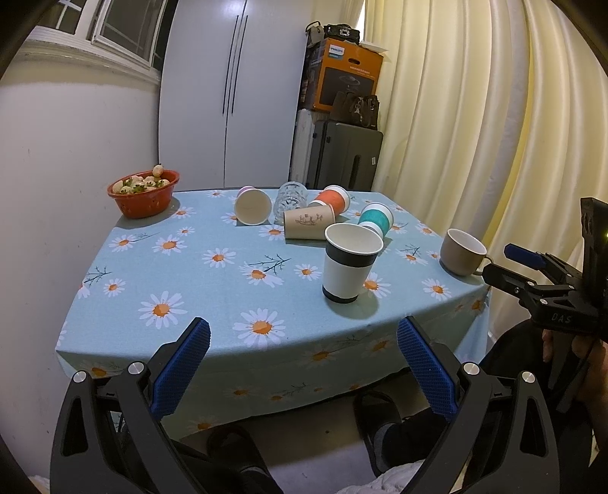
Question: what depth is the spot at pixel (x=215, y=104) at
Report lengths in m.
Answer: The depth is 1.29 m.

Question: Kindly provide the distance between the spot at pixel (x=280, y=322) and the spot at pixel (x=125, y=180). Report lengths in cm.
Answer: roughly 48 cm

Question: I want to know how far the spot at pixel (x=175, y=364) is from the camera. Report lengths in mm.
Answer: 72 mm from the camera.

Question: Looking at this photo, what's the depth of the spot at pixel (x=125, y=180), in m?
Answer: Looks like 0.40 m.

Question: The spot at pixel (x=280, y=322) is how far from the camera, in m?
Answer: The camera is 0.28 m from the spot at pixel (x=280, y=322).

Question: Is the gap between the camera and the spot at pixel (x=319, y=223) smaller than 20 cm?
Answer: Nope

